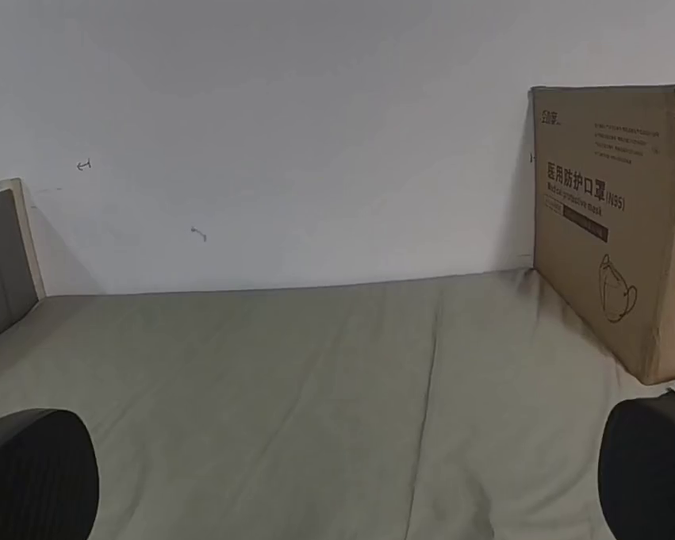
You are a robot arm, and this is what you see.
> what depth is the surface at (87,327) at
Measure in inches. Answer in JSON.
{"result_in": 42.0}
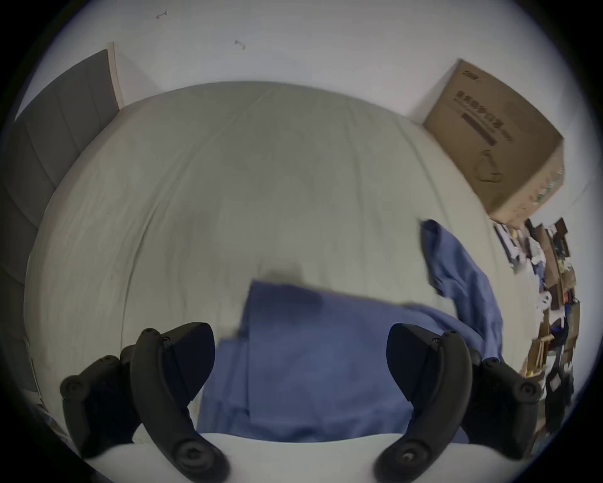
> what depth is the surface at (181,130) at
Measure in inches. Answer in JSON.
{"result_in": 10.8}
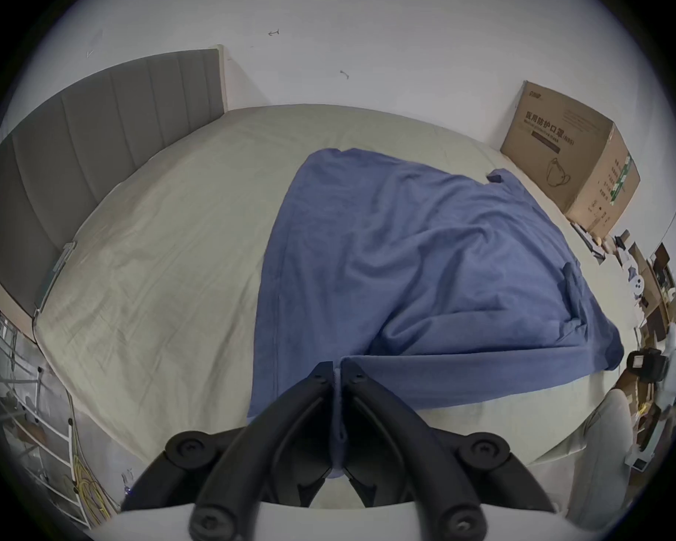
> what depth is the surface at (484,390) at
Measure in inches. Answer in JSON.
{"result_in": 4.6}
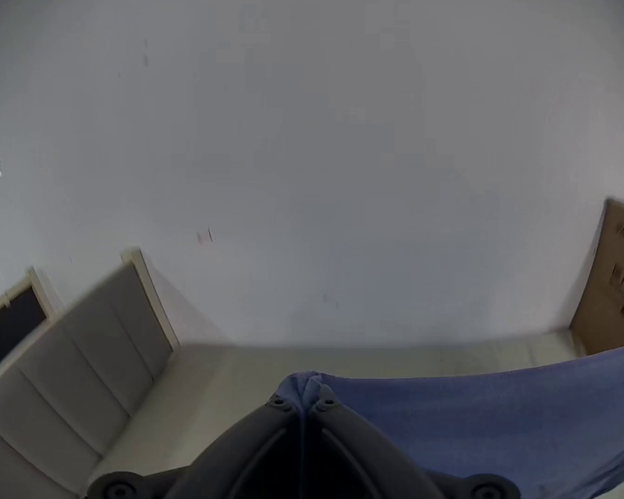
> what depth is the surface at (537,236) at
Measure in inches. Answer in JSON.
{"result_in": 22.8}
